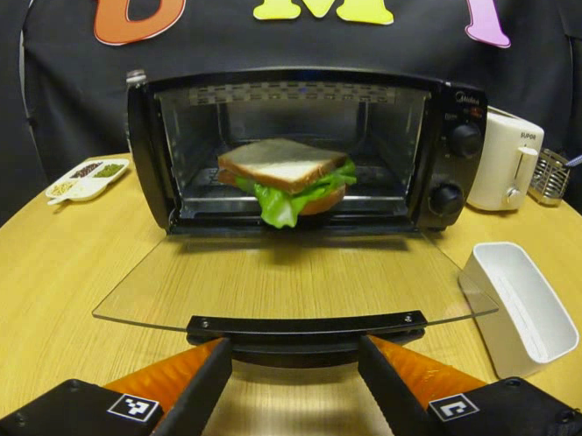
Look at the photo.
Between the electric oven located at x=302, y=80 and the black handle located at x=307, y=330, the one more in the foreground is the black handle.
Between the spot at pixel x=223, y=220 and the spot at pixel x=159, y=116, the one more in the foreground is the spot at pixel x=159, y=116.
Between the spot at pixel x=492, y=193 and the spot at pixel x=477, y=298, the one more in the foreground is the spot at pixel x=477, y=298.
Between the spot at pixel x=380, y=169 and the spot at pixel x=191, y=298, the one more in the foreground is the spot at pixel x=191, y=298.
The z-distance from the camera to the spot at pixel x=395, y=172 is 29.6 cm.
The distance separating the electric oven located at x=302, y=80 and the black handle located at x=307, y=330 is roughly 19.9 cm.
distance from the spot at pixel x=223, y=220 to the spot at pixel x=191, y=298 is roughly 9.6 cm
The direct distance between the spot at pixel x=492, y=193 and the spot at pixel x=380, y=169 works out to 16.7 cm.
